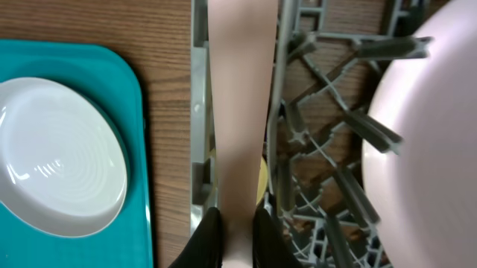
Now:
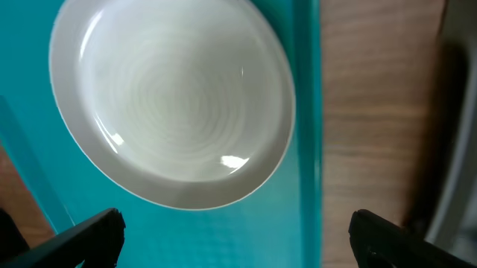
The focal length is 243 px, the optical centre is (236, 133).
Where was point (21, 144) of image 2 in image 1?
out of view
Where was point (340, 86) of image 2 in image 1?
[168, 168]
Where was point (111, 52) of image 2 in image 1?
[24, 117]
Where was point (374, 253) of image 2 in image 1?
on the gripper
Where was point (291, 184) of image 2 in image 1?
[139, 228]
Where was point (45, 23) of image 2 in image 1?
out of view
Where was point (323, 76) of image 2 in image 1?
[158, 160]
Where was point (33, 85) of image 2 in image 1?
out of view
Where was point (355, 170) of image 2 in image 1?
[181, 224]
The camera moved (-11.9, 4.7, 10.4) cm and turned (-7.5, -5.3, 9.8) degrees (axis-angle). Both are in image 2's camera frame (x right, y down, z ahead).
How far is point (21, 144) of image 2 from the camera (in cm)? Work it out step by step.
Same point in image 1: out of view, so can't triangulate
Estimated depth ≈ 24.8 cm
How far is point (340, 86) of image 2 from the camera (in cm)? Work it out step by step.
Same point in image 1: (168, 168)
Lens distortion: small
With the camera's turn undone = (168, 168) rotated by (7.5, 5.3, -9.8) degrees = (196, 144)
Disparity in x = 196 − 340 = -144 px
Pixels from centre = 196 − 236 = -40 px
Depth = (focal length × move right − pixels from centre × move ahead) ÷ disparity = (243 × (-11.9) − (-40) × 10.4) ÷ (-144) = (-2891.7 − (-416)) ÷ (-144) = -2475.7 ÷ (-144) = 17.2 cm
